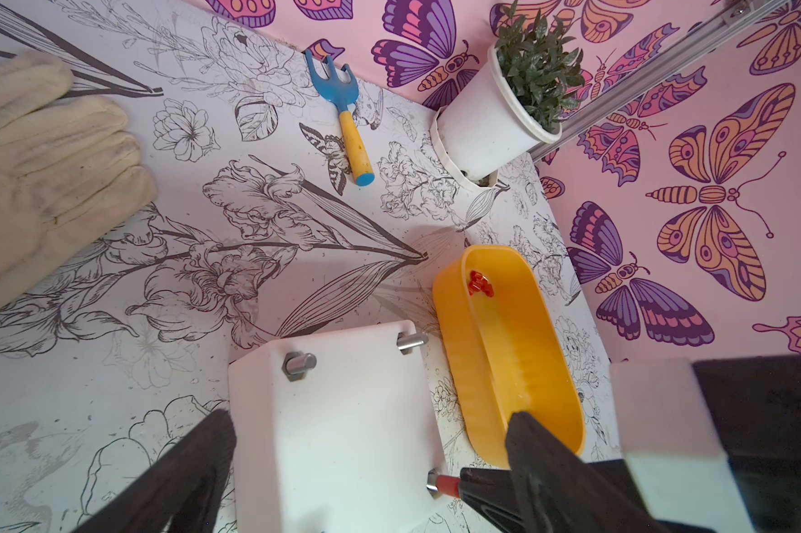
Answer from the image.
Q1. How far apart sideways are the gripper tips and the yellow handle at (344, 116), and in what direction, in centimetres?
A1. The arm's lateral step to align the jaws with the yellow handle at (344, 116) is 3.6 cm to the left.

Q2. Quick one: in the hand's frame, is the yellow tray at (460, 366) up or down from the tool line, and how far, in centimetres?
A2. The TCP, moving up or down in the gripper's frame to center on the yellow tray at (460, 366), needs to go 17.8 cm down.

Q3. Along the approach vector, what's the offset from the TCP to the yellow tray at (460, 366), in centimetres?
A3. The gripper's remaining advance to be level with the yellow tray at (460, 366) is 19.8 cm.

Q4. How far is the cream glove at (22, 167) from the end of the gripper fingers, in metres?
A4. The distance from the fingertips to the cream glove at (22, 167) is 0.285 m.

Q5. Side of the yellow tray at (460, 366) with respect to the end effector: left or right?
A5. The yellow tray at (460, 366) is positioned to the gripper's right.

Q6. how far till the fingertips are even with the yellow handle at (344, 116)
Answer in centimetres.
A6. Along the tool axis, the yellow handle at (344, 116) sits beyond the tool tip by 38.0 cm.

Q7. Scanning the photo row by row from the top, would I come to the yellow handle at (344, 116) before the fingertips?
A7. Yes.

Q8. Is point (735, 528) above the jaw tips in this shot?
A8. No.

